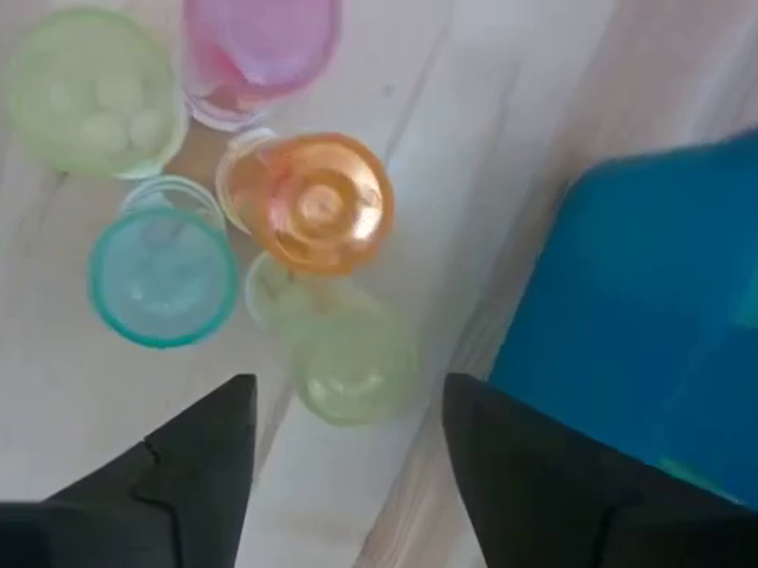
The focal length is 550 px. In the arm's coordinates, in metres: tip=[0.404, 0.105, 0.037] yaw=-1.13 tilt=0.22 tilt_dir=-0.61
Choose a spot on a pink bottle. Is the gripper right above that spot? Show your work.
Pink bottle: pixel (262, 40)
Spot straight below the gripper: (354, 394)
Error right in the picture ≈ -0.020 m
Error up in the picture ≈ 0.061 m
Picture right, in the arm's axes = (cos(yaw), sin(yaw)) = (cos(-1.13), sin(-1.13)) = (0.427, -0.904)
Picture up, in the arm's axes = (-sin(yaw), cos(yaw)) = (0.904, 0.427)
Move = error right × picture right + error up × picture up = -0.020 × (0.427, -0.904) + 0.061 × (0.904, 0.427) = (0.047, 0.044) m
Target = tip + move = (0.404, 0.105) + (0.047, 0.044) = (0.451, 0.149) m
Distance to move = √(0.047² + 0.044²) = 0.064 m
Lined up (within 0.02 m)? 0.064 ≥ 0.02, so no
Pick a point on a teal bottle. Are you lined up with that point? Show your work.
Teal bottle: pixel (162, 274)
Spot straight below the gripper: (354, 394)
Error right in the picture ≈ -0.035 m
Error up in the picture ≈ 0.029 m
Picture right, in the arm's axes = (cos(yaw), sin(yaw)) = (cos(-1.13), sin(-1.13)) = (0.427, -0.904)
Picture up, in the arm's axes = (-sin(yaw), cos(yaw)) = (0.904, 0.427)
Move = error right × picture right + error up × picture up = -0.035 × (0.427, -0.904) + 0.029 × (0.904, 0.427) = (0.011, 0.044) m
Target = tip + move = (0.404, 0.105) + (0.011, 0.044) = (0.415, 0.149) m
Distance to move = √(0.011² + 0.044²) = 0.045 m
Lined up (within 0.02 m)? 0.045 ≥ 0.02, so no
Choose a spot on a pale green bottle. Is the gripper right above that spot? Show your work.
Pale green bottle: pixel (349, 357)
Spot straight below the gripper: (354, 394)
Error right in the picture ≈ -0.006 m
Error up in the picture ≈ 0.014 m
Picture right, in the arm's axes = (cos(yaw), sin(yaw)) = (cos(-1.13), sin(-1.13)) = (0.427, -0.904)
Picture up, in the arm's axes = (-sin(yaw), cos(yaw)) = (0.904, 0.427)
Move = error right × picture right + error up × picture up = -0.006 × (0.427, -0.904) + 0.014 × (0.904, 0.427) = (0.010, 0.011) m
Target = tip + move = (0.404, 0.105) + (0.010, 0.011) = (0.414, 0.116) m
Distance to move = √(0.010² + 0.011²) = 0.015 m
Lined up (within 0.02 m)? 0.015 < 0.02, so yes
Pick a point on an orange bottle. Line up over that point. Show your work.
Orange bottle: pixel (324, 199)
Spot straight below the gripper: (354, 394)
Error right in the picture ≈ -0.011 m
Error up in the picture ≈ 0.040 m
Picture right, in the arm's axes = (cos(yaw), sin(yaw)) = (cos(-1.13), sin(-1.13)) = (0.427, -0.904)
Picture up, in the arm's axes = (-sin(yaw), cos(yaw)) = (0.904, 0.427)
Move = error right × picture right + error up × picture up = -0.011 × (0.427, -0.904) + 0.040 × (0.904, 0.427) = (0.031, 0.027) m
Target = tip + move = (0.404, 0.105) + (0.031, 0.027) = (0.435, 0.132) m
Distance to move = √(0.031² + 0.027²) = 0.041 m
Lined up already (within 0.02 m)? 0.041 ≥ 0.02, so no
